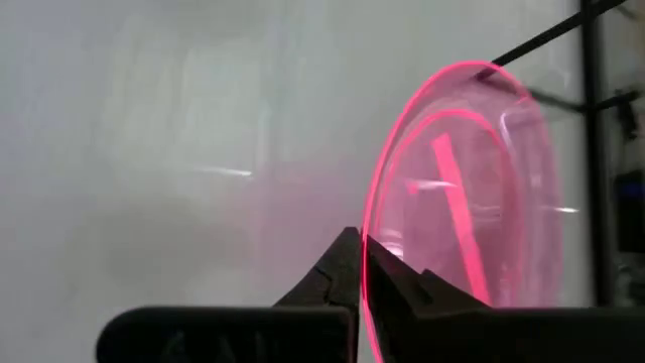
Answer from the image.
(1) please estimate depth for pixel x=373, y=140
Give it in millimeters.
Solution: The depth is 285 mm.
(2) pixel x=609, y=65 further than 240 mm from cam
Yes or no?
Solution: Yes
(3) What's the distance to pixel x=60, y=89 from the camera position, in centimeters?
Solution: Pixel x=60, y=89 sits about 19.1 cm away.
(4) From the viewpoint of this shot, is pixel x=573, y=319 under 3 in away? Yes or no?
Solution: Yes
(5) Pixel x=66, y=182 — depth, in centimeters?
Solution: Roughly 18.8 cm.
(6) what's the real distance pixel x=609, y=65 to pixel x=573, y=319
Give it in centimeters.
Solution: They're about 61.2 cm apart.
